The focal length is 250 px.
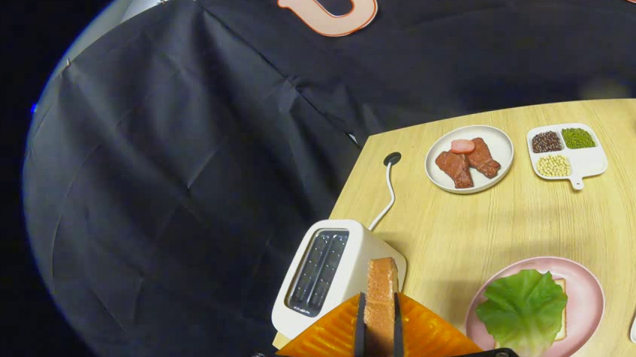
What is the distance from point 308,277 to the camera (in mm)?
309

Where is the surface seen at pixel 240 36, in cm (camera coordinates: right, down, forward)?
(-38.1, -69.3, 85.5)

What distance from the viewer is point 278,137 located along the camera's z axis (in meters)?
1.006

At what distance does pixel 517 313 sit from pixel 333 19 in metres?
0.932

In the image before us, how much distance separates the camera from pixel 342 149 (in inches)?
43.16

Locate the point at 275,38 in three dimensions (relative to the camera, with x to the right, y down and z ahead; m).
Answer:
(-0.205, -0.623, 0.813)

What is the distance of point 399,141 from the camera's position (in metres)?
0.696

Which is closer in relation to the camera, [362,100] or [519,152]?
[519,152]

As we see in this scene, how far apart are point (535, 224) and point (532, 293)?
0.144 meters

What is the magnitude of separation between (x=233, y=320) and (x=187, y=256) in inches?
12.51

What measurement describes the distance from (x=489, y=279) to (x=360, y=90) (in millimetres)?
855

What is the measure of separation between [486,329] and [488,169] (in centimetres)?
33.7

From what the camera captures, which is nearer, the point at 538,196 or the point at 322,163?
the point at 538,196

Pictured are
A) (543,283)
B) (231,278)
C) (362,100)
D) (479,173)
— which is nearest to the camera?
(543,283)

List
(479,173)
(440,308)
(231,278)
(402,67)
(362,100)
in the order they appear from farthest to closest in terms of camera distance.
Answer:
(362,100) > (231,278) > (402,67) > (479,173) > (440,308)

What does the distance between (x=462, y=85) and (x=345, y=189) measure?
511 mm

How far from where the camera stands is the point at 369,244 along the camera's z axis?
0.320 meters

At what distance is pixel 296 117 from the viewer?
100.3cm

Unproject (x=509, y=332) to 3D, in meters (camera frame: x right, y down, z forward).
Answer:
(0.224, 0.224, 0.176)

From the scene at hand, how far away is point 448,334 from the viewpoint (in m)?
0.074

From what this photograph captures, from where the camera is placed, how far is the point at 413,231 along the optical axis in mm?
444

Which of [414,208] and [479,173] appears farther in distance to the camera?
[414,208]

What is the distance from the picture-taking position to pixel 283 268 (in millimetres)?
928
